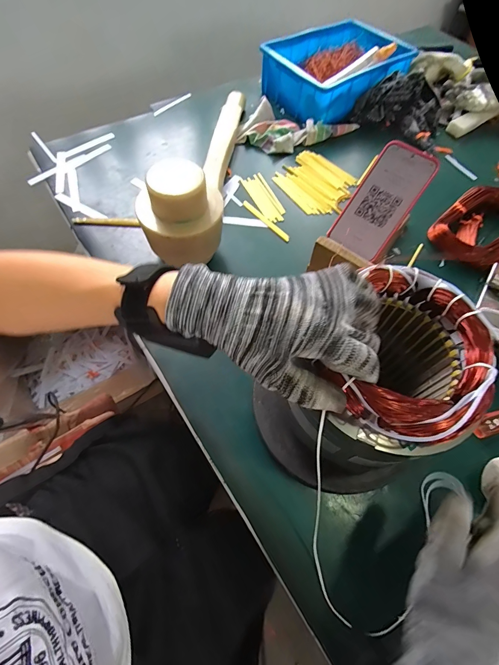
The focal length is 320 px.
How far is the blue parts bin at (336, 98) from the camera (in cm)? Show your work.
Opposite edges: (261, 91), (418, 53)
True size across the view ≈ 35.9 cm
Apparent size = sqrt((418 - 261)^2 + (91 - 53)^2) = 162 px
Distance = focal length * true size / apparent size = 320 * 35.9 / 162 = 70.9 cm
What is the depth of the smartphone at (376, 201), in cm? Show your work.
Opposite edges: (418, 148), (350, 252)
True size across the view ≈ 18.0 cm
Apparent size = sqrt((418 - 350)^2 + (252 - 148)^2) = 124 px
Distance = focal length * true size / apparent size = 320 * 18.0 / 124 = 46.5 cm
